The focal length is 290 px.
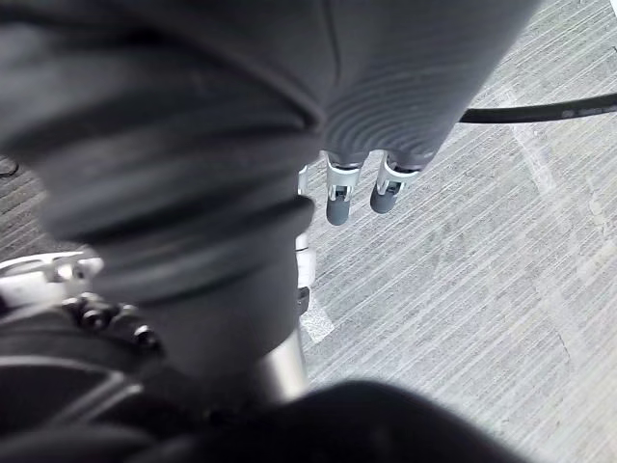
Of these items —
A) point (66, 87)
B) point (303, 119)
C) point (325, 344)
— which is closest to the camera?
point (66, 87)

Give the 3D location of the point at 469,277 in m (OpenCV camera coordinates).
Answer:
(0.363, 0.073, 0.627)

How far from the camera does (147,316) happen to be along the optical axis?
67 mm

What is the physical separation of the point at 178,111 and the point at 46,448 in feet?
0.31

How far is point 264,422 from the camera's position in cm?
6.3

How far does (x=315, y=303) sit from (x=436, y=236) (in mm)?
285

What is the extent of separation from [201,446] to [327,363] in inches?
21.63

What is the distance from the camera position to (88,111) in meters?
0.05

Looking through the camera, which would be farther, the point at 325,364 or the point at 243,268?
the point at 325,364

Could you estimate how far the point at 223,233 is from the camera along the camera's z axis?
0.06 m

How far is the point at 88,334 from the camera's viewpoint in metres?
0.18

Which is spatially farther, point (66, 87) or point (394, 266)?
point (394, 266)

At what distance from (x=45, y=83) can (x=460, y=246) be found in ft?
2.25

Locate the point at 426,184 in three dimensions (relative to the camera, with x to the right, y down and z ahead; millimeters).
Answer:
(254, -118, 589)

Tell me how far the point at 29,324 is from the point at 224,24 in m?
0.24

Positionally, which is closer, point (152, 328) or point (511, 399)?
point (152, 328)

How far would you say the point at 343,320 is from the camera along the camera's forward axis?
0.57 meters

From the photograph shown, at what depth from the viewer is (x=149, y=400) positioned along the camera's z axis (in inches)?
3.45

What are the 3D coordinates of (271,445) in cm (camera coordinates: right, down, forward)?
(-0.6, 4.3, 6.3)

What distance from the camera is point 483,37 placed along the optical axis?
0.06 meters

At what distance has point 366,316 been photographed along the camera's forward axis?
1.907 ft

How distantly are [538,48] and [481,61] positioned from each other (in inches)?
33.37

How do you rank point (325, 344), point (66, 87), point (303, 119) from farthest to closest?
point (325, 344) > point (303, 119) > point (66, 87)
